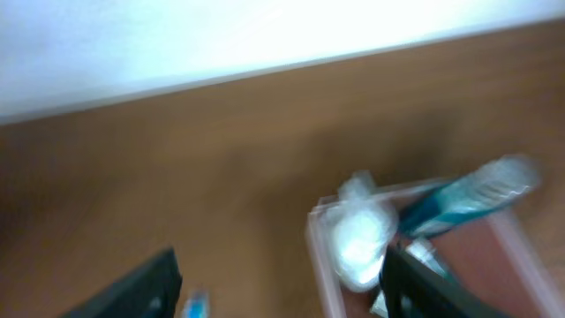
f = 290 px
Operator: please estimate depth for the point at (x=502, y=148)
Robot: 42.0 cm
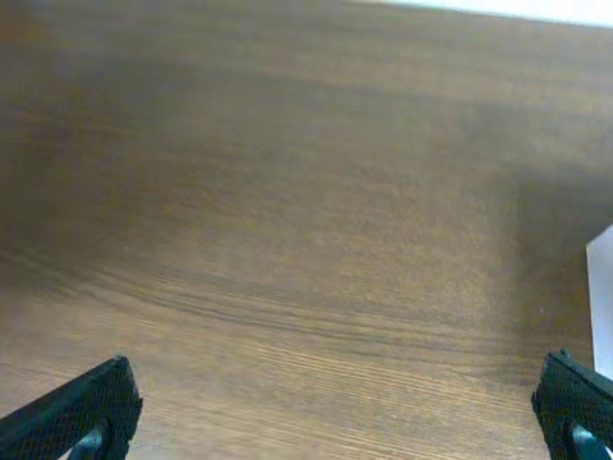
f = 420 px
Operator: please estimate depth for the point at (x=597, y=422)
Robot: 7.0 cm
